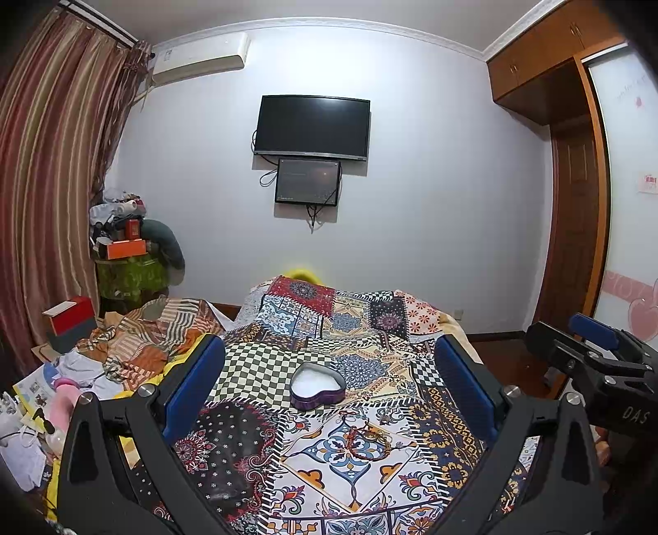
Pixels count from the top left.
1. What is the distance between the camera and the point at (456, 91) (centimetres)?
141.5 cm.
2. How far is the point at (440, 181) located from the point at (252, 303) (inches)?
57.1 in.
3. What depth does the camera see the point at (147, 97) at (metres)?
1.367 m.
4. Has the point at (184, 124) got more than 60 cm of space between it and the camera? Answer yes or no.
Yes.
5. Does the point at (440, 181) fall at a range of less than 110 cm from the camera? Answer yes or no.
No.
